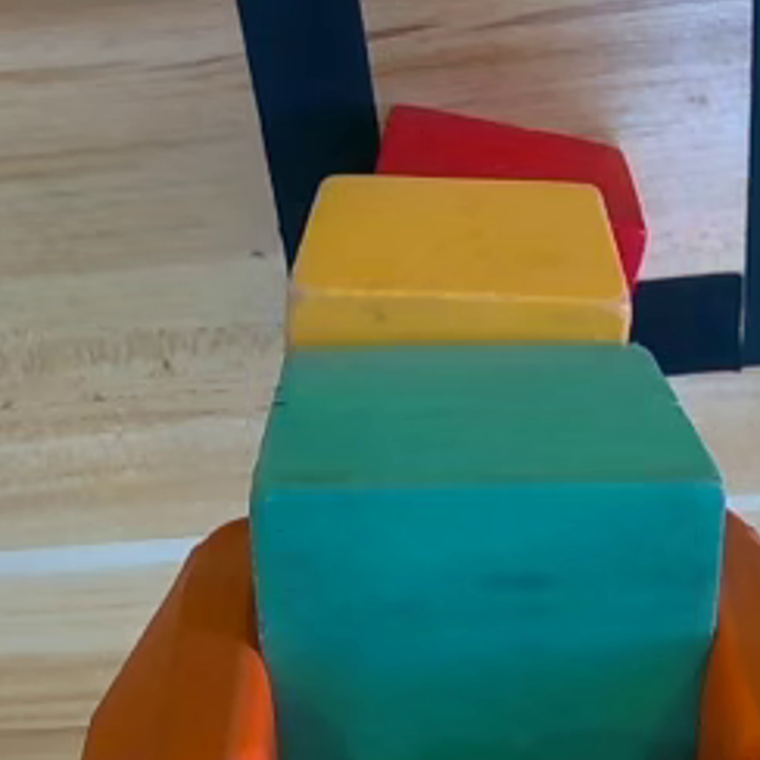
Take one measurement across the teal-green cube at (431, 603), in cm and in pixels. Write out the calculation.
Physical size ≈ 4.2 cm
Edges: (261, 606), (718, 598)
Size in the image = √((718 − 261)² + (606 − 598)²) = 457 px
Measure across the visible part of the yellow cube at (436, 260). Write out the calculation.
Physical size ≈ 3.7 cm
Edges: (297, 260), (618, 260)
Size in the image = 618 − 297 = 321 px
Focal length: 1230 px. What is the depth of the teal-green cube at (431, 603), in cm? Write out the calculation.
Depth = focal length × physical size / size in the image = 1230 × 4.2 / 457 = 11.3 cm
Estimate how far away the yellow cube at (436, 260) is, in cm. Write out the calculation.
Depth = focal length × physical size / size in the image = 1230 × 3.7 / 321 = 14.2 cm
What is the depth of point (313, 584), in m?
0.111
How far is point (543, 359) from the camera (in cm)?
13.0
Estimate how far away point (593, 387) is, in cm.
12.4
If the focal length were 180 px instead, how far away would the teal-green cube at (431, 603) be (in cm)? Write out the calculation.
Depth = focal length × physical size / size in the image = 180 × 4.2 / 457 = 1.7 cm
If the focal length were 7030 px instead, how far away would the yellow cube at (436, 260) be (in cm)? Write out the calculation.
Depth = focal length × physical size / size in the image = 7030 × 3.7 / 321 = 81.0 cm
